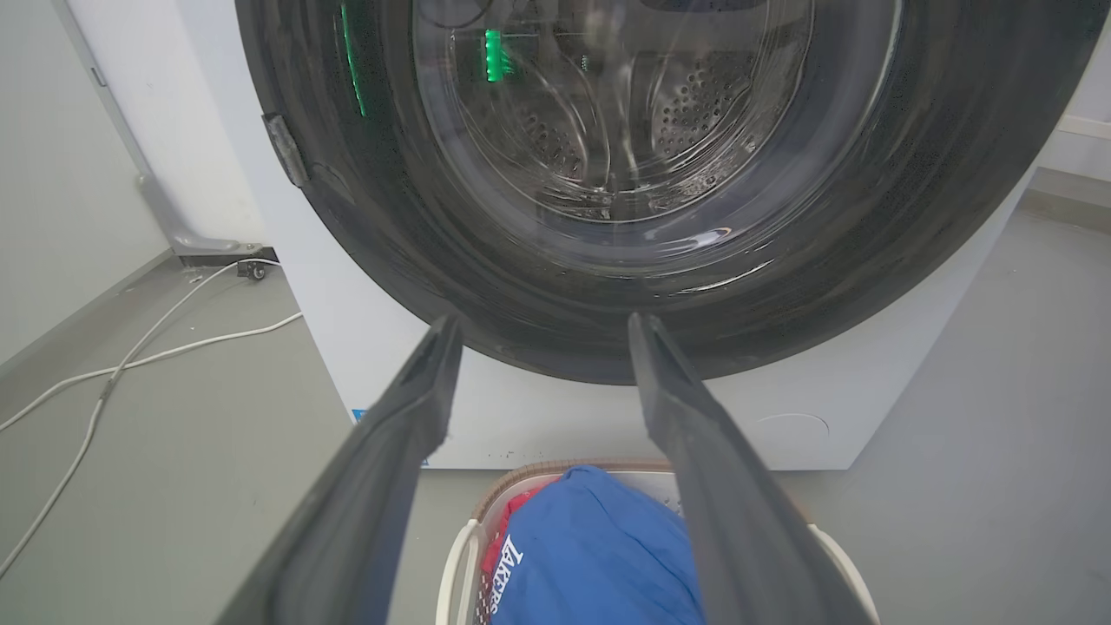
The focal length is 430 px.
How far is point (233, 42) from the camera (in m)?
0.261
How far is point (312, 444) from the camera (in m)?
0.617
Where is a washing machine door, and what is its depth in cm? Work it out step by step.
Pixel: (417, 216)
Edges: (304, 192), (1007, 192)
Span in pixels = 1007 - 304 = 703 px
Actual span: about 46.7 cm
Depth = focal length * actual span / span in pixels = 430 * 46.7 / 703 = 28.6 cm
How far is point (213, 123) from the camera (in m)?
0.844
